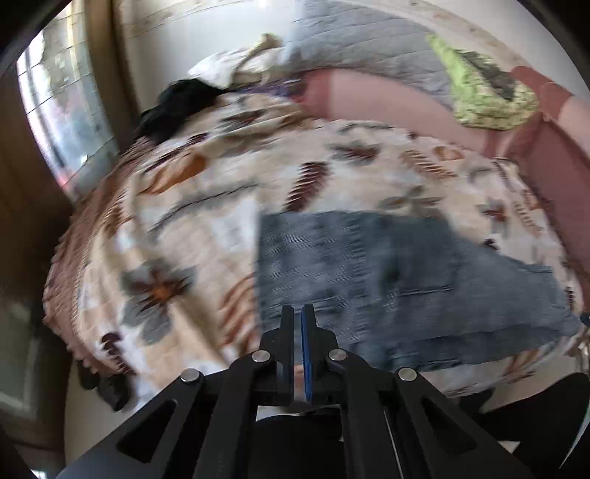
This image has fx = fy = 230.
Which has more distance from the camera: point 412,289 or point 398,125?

point 398,125

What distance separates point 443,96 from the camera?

48.1 centimetres

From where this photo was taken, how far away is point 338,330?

20.8 centimetres

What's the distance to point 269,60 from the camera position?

51.6 centimetres

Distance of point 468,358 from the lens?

19.2 centimetres

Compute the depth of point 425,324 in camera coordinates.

21.6 centimetres

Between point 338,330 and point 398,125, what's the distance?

70.0 centimetres

